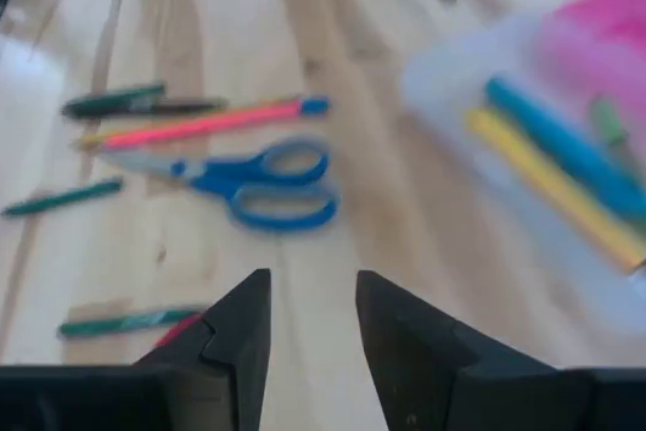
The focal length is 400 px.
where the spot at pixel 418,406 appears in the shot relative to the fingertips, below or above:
below
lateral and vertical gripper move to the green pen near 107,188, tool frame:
0.133 m left and 0.025 m down
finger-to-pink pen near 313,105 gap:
0.226 m
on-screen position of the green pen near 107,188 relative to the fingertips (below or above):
above
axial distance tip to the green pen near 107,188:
0.178 m
